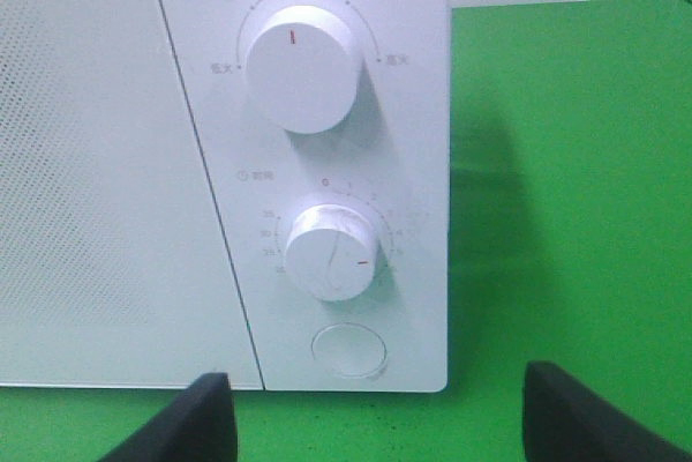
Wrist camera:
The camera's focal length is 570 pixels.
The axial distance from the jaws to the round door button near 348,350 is 139 millimetres.
